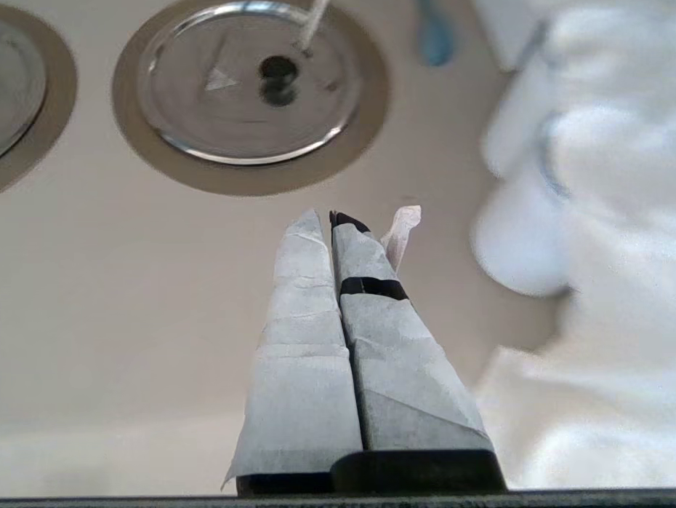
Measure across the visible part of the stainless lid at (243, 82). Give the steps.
Actual size ≈ 24.8 cm
Endpoints: (138, 82), (361, 82)
Size in the image = 361 − 138 = 223 px
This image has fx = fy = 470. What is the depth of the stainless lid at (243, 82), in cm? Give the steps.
Distance from the camera = focal length × actual size / size in the image = 470 × 24.8 / 223 = 52.3 cm
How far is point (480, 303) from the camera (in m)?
0.413
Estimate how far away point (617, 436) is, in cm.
34.8
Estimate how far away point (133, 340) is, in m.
0.395
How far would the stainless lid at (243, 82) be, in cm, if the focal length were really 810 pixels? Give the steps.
Distance from the camera = focal length × actual size / size in the image = 810 × 24.8 / 223 = 90.1 cm
